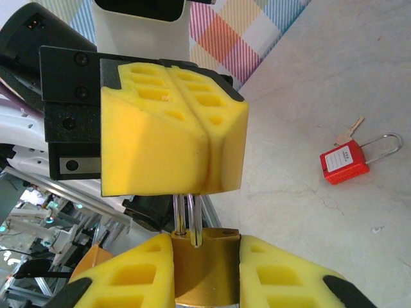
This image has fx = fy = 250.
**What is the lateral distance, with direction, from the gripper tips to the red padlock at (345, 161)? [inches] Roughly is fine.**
6 in right

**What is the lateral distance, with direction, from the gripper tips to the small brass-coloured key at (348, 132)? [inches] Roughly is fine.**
8 in right

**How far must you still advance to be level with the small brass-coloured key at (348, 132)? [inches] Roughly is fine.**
10 in

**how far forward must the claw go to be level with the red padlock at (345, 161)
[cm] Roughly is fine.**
19 cm

